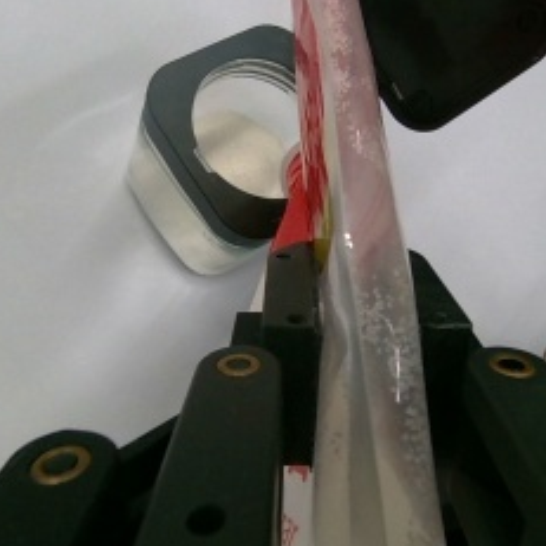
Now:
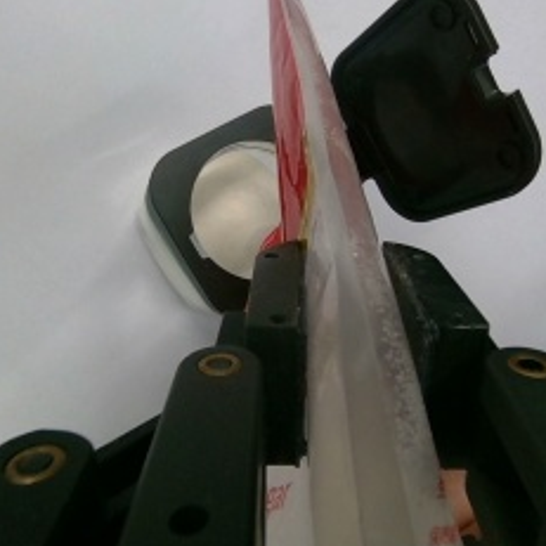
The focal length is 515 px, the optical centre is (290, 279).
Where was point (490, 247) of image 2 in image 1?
[488, 210]
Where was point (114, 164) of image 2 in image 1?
[99, 123]
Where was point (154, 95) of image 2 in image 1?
[139, 57]
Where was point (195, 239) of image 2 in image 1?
[198, 154]
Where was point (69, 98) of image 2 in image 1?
[50, 57]
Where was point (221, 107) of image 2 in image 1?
hidden
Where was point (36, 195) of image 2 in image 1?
[16, 153]
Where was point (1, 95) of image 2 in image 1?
out of view
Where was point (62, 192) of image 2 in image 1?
[44, 151]
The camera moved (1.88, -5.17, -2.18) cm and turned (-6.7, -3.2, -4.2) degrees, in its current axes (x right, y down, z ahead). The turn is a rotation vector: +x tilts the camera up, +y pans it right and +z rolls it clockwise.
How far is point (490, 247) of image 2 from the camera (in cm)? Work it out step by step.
Same point in image 1: (488, 210)
Lens distortion: small
Corrected for the turn = (488, 210) rotated by (6.7, 3.2, 4.2) degrees = (534, 162)
Parallax in y = 162 - 247 = -85 px
Pixels from centre = 162 - 279 = -117 px
Depth = (focal length × move down - pixels from centre × move ahead) / parallax = (515 × (-5.17) - (-117) × (-2.18)) / (-85) = (-2662.55 - 255.06) / (-85) = -2917.61 / (-85) = 34.3 cm
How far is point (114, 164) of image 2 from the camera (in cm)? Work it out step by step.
Same point in image 1: (99, 123)
Lens distortion: small
Corrected for the turn = (99, 123) rotated by (6.7, 3.2, 4.2) degrees = (138, 45)
Parallax in y = 45 - 164 = -119 px
Pixels from centre = 45 - 279 = -234 px
Depth = (focal length × move down - pixels from centre × move ahead) / parallax = (515 × (-5.17) - (-234) × (-2.18)) / (-119) = (-2662.55 - 510.12) / (-119) = -3172.67 / (-119) = 26.7 cm
